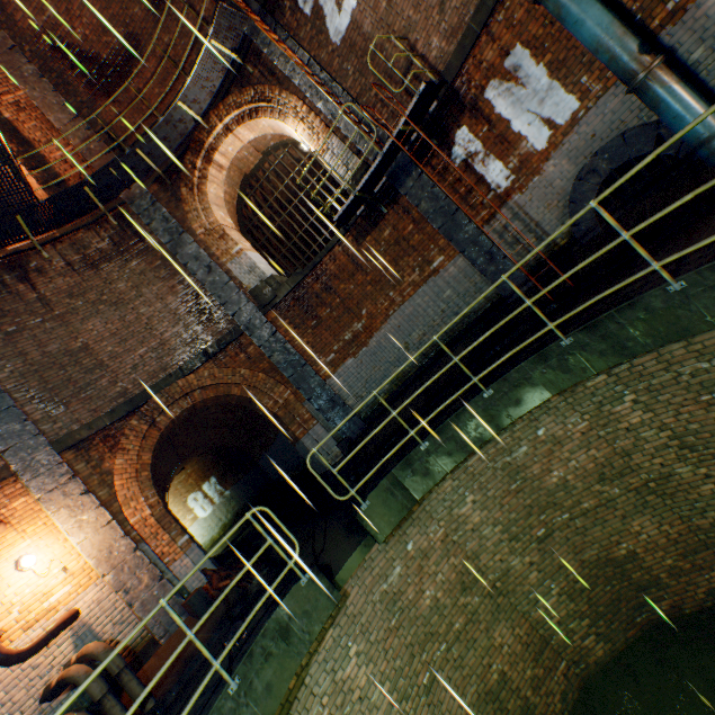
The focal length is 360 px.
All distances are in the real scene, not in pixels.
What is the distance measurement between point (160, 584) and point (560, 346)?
839cm

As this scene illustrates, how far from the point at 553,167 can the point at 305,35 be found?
6.54 meters

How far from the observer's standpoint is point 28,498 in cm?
681

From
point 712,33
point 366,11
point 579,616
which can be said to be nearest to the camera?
point 712,33

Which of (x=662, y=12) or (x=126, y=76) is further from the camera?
(x=126, y=76)

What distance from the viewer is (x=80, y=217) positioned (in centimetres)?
969

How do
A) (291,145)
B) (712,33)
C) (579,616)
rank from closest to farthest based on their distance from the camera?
1. (712,33)
2. (579,616)
3. (291,145)

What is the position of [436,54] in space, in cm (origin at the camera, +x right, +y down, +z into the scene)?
(159, -611, 727)

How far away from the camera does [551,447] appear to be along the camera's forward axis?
6.14 meters

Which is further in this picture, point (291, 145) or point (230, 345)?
point (291, 145)

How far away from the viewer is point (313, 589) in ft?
17.6

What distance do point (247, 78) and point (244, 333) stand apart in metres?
6.73

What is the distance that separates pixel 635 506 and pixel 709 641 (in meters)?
2.71

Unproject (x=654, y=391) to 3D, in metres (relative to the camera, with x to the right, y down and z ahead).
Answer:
(4.22, 0.48, 5.11)

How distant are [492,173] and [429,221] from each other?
162 cm

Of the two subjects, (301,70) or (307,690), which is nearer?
(307,690)

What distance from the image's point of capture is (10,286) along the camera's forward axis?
28.4 feet

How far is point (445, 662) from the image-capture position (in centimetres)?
599

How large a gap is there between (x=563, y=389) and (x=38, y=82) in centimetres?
1450

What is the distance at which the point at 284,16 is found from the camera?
28.2 ft

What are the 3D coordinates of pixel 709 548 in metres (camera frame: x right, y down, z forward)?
(5.58, 3.03, 5.69)

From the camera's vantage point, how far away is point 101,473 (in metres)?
7.68

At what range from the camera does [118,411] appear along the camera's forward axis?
27.3 feet
